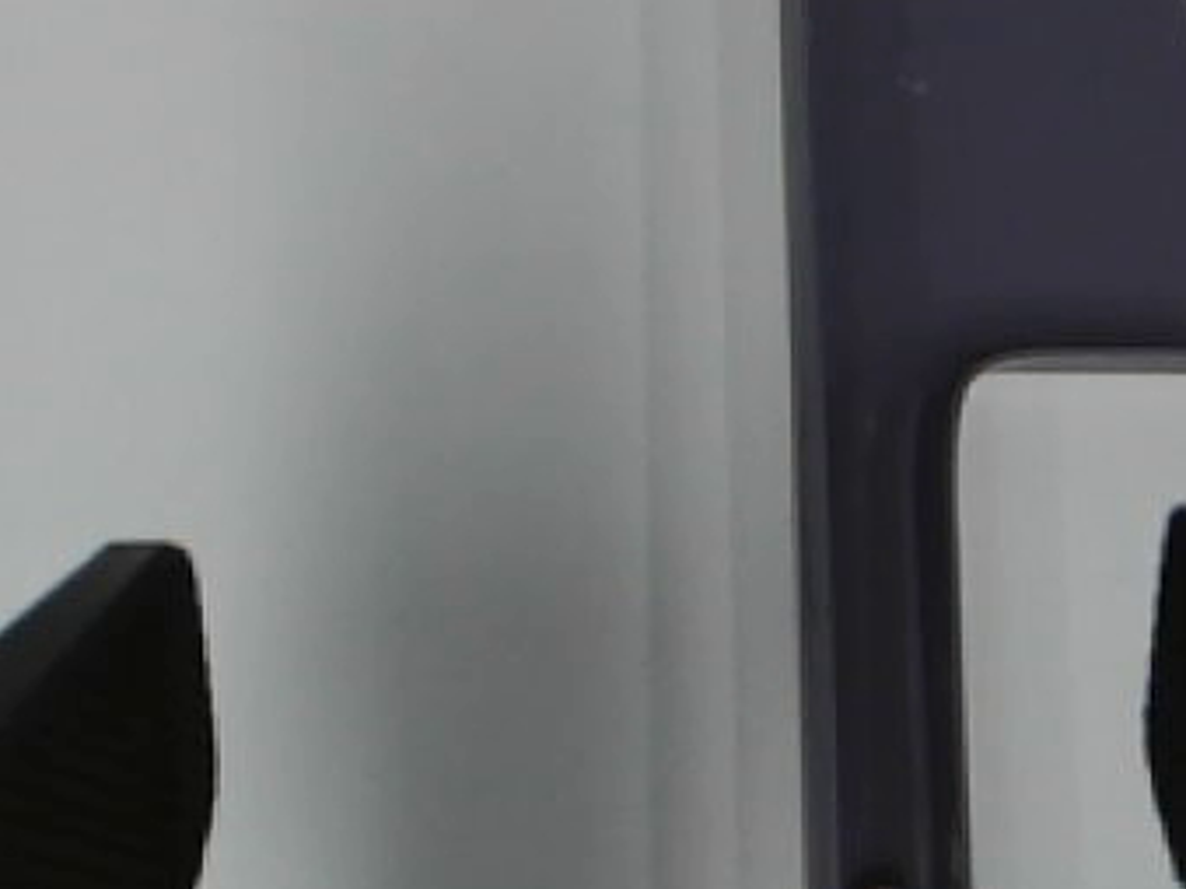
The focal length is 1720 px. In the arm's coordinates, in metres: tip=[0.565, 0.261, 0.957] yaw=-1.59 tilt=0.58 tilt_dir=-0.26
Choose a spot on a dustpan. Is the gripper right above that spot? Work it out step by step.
Dustpan: at (1002, 26)
Where the gripper would land: (450, 576)
Gap right in the image ≈ 0.123 m
Gap up in the image ≈ 0.124 m
Image right, in the arm's axes = (cos(yaw), sin(yaw)) = (cos(-1.59), sin(-1.59)) = (-0.019, -1.000)
Image up, in the arm's axes = (-sin(yaw), cos(yaw)) = (1.000, -0.019)
Move = gap right × image right + gap up × image up = 0.123 × (-0.019, -1.000) + 0.124 × (1.000, -0.019) = (0.122, -0.125) m
Target = tip + move = (0.565, 0.261) + (0.122, -0.125) = (0.687, 0.136) m
Distance to move = √(0.122² + (-0.125)²) = 0.175 m
Lined up (within 0.02 m)? 0.175 ≥ 0.02, so no
